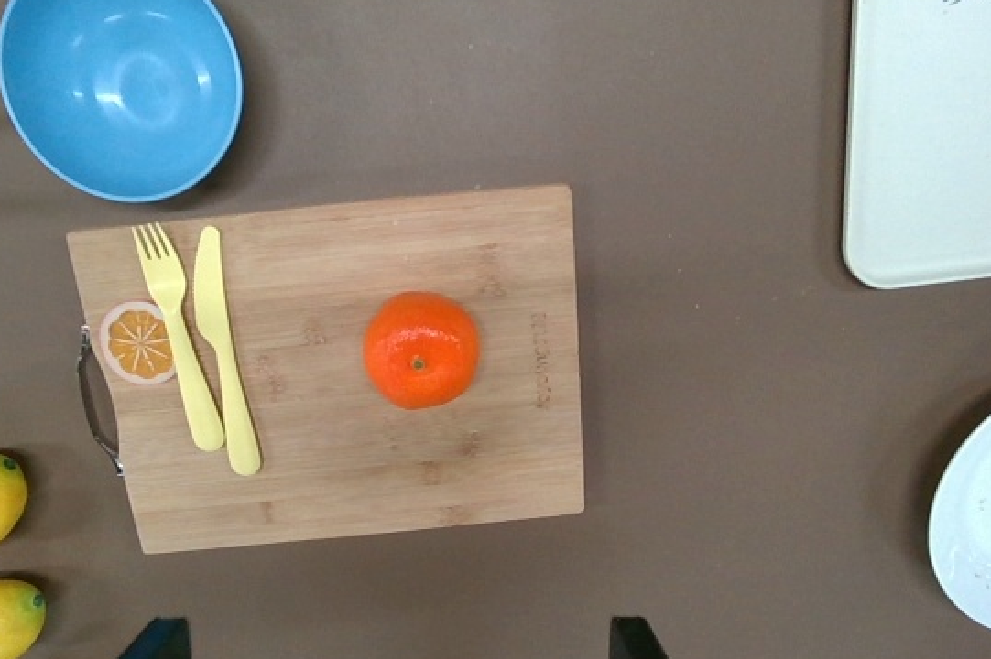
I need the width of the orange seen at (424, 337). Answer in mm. 71mm
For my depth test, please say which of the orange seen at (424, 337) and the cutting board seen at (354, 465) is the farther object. the cutting board
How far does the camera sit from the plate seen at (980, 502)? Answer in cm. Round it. 54cm
